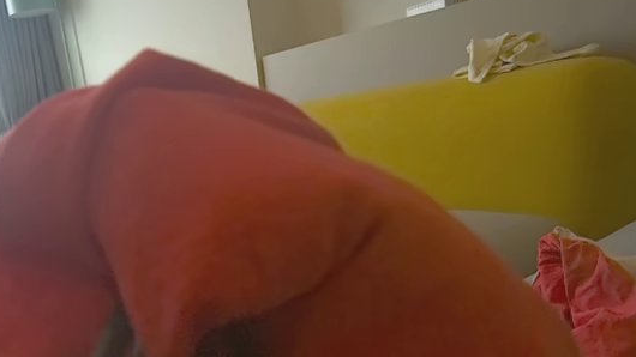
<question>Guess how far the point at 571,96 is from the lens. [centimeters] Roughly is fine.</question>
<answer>That's 131cm.</answer>
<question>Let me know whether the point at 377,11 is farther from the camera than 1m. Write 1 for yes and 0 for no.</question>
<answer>1</answer>
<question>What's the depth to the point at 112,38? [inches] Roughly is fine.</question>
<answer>Roughly 119in.</answer>
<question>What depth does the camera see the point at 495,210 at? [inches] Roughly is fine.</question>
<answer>Looks like 56in.</answer>
